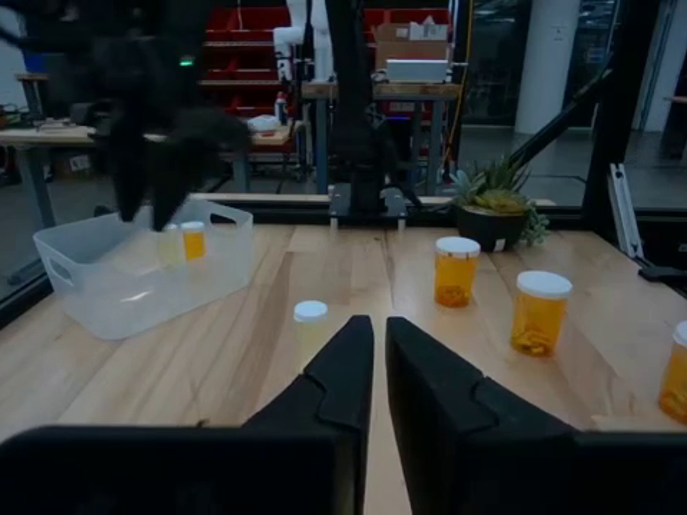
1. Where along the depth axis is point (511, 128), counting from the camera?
549.4 centimetres.
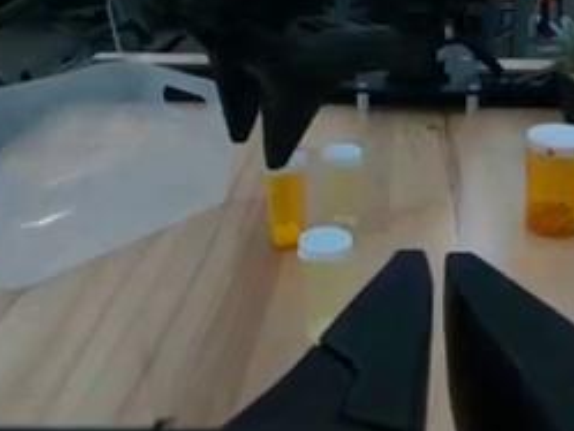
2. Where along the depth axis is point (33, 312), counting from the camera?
44.1 centimetres.
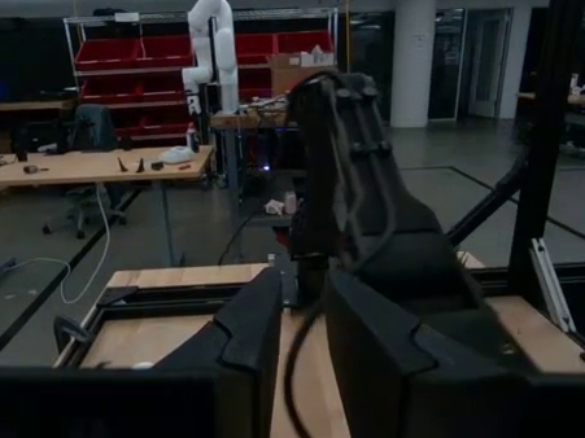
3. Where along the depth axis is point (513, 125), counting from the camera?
637.6 centimetres.
